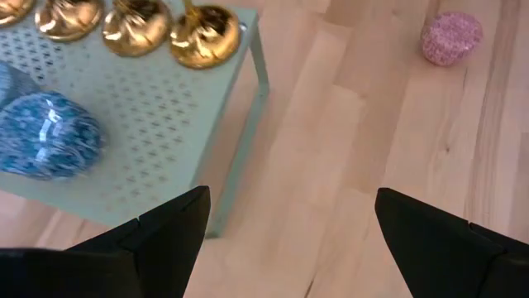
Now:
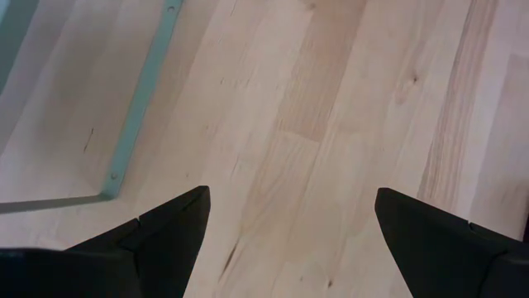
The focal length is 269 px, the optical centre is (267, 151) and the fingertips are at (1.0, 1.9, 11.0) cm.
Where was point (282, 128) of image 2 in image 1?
[346, 187]
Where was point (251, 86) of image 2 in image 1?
[321, 156]
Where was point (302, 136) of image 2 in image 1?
[363, 192]
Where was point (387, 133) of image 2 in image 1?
[429, 191]
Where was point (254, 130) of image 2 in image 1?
[324, 188]
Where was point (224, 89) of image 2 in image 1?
[300, 157]
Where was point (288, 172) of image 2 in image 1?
[353, 220]
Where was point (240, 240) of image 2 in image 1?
[315, 276]
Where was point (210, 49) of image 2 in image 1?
[289, 127]
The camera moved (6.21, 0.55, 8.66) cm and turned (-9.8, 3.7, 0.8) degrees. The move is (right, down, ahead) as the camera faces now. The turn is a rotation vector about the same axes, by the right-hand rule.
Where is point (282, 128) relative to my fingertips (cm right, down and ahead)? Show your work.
In image 1: (346, 187)
Lens distortion: small
Corrected for the turn = (346, 187) rotated by (9.8, -3.7, -0.8) degrees = (327, 140)
Parallax in x = 327 - 282 = 45 px
Pixels from centre = 327 - 267 = 60 px
Depth = (focal length × move right - pixels from centre × move ahead) / parallax = (269 × 6.21 - 60 × 8.66) / 45 = (1670.49 - 519.6) / 45 = 1150.89 / 45 = 25.6 cm
Right of the camera = (x - centre x) × depth / focal length = (282 - 267) × 25.6 / 269 = 1.4 cm
Down from the camera = (y - centre y) × depth / focal length = (128 - 151) × 25.6 / 269 = -2.2 cm
Offset = (right, down, depth) - fingertips = (1.4, -2.2, 25.6) - (1.0, 1.9, 11.0) = (0.4, -4.1, 14.6) cm
Between the fingers? no
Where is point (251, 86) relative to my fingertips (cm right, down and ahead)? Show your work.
In image 1: (321, 156)
Lens distortion: small
Corrected for the turn = (321, 156) rotated by (9.8, -3.7, -0.8) degrees = (303, 109)
Parallax in x = 303 - 251 = 52 px
Pixels from centre = 303 - 267 = 36 px
Depth = (focal length × move right - pixels from centre × move ahead) / parallax = (269 × 6.21 - 36 × 8.66) / 52 = (1670.49 - 311.76) / 52 = 1358.73 / 52 = 26.1 cm
Right of the camera = (x - centre x) × depth / focal length = (251 - 267) × 26.1 / 269 = -1.6 cm
Down from the camera = (y - centre y) × depth / focal length = (86 - 151) × 26.1 / 269 = -6.3 cm
Offset = (right, down, depth) - fingertips = (-1.6, -6.3, 26.1) - (1.0, 1.9, 11.0) = (-2.6, -8.2, 15.1) cm
Between the fingers? no
